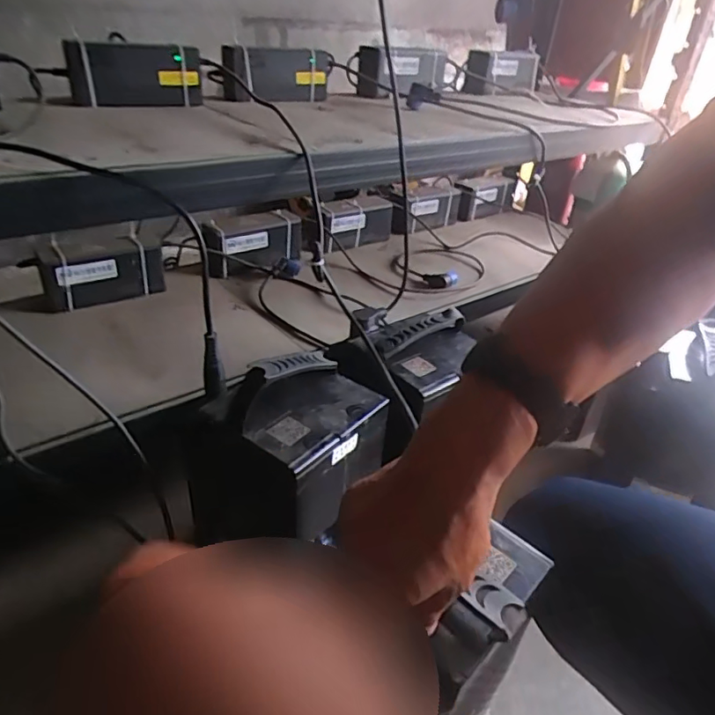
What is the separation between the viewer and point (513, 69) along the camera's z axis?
121.8 cm

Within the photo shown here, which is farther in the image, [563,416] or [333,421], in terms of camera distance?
[333,421]

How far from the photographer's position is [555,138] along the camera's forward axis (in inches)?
36.65

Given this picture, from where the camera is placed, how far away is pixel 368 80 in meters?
0.964

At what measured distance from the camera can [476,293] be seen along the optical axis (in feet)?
3.376

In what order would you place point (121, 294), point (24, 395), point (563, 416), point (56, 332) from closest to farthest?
point (563, 416) < point (24, 395) < point (56, 332) < point (121, 294)

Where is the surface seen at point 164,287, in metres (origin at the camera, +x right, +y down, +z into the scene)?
(-0.323, -0.117, 0.914)

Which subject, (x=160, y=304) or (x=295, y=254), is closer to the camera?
(x=160, y=304)

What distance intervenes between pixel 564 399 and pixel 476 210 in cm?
112.2

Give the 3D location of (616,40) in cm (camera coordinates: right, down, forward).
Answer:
(69.3, -84.8, 146.0)

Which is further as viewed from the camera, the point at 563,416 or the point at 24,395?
the point at 24,395

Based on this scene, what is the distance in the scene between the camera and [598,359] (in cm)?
30.9

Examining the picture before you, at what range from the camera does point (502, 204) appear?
1.389 metres

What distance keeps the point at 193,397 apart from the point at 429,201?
767 mm

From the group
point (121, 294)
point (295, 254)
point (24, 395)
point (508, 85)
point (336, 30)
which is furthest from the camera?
point (336, 30)

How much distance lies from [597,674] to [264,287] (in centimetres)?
70.2

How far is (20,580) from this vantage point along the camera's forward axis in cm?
65.5

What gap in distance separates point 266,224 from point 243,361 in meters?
0.308

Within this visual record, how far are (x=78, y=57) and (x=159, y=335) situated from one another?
382 millimetres

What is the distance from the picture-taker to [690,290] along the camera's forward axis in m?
0.307

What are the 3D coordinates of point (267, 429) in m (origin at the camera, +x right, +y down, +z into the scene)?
(-0.091, 0.072, 0.548)

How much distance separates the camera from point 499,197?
1.384m

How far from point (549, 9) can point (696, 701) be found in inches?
56.03
